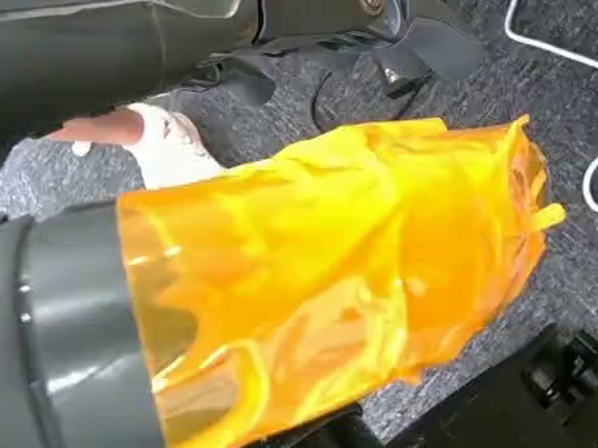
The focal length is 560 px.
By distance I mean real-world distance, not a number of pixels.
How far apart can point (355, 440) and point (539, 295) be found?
0.496 meters

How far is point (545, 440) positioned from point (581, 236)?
46.1 centimetres

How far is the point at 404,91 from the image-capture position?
717 millimetres

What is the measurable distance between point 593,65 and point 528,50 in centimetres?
7.8

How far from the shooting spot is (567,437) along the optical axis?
20.4 centimetres

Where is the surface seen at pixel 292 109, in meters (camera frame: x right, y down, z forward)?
(-0.008, -0.169, 0.813)

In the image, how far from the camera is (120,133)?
78.6 cm

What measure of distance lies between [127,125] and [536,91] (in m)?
0.545

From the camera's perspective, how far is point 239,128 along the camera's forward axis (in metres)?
0.857

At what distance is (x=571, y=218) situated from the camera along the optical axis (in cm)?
60.2

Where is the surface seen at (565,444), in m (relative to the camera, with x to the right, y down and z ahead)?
(0.099, 0.083, 0.201)

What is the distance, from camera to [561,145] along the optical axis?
61.3 centimetres

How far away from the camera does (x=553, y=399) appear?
244mm

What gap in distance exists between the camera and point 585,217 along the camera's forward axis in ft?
1.952

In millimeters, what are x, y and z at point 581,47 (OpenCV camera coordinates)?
(331, -207, 615)

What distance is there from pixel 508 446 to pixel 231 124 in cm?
73.5

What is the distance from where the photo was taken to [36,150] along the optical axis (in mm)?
1122
